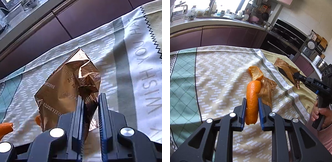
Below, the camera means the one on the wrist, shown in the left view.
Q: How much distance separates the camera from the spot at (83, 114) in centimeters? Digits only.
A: 11.2
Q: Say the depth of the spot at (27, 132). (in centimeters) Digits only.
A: 29.1
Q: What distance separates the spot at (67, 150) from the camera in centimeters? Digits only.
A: 8.1
